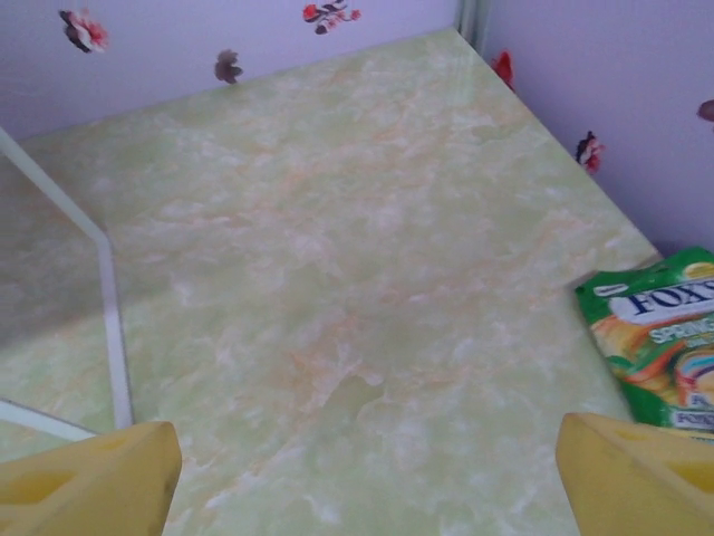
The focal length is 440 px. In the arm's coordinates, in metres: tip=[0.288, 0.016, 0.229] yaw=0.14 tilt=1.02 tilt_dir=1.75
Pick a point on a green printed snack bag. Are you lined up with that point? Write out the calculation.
Green printed snack bag: at (657, 347)
Going straight down, the gripper lands at: (393, 516)
Error right in the picture ≈ 0.189 m
Error up in the picture ≈ 0.096 m
Picture right, in the arm's axes = (cos(yaw), sin(yaw)) = (cos(0.14), sin(0.14)) = (0.990, 0.140)
Picture up, in the arm's axes = (-sin(yaw), cos(yaw)) = (-0.140, 0.990)
Move = error right * picture right + error up * picture up = 0.189 * (0.990, 0.140) + 0.096 * (-0.140, 0.990) = (0.174, 0.121) m
New position = tip + move = (0.288, 0.016) + (0.174, 0.121) = (0.462, 0.137) m
Length of the move = sqrt(0.174^2 + 0.121^2) = 0.212 m
Lined up (within 0.02 m)? 0.212 >= 0.02, so no
